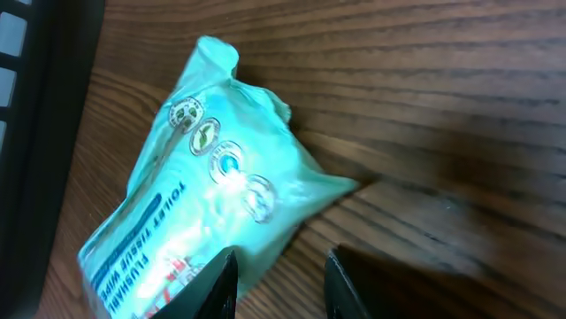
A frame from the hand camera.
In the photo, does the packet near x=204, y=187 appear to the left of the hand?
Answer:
Yes.
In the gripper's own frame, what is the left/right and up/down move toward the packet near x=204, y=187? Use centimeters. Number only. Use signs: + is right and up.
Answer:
(-2.4, 2.5)
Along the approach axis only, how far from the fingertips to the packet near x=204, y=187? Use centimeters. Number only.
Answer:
0.7
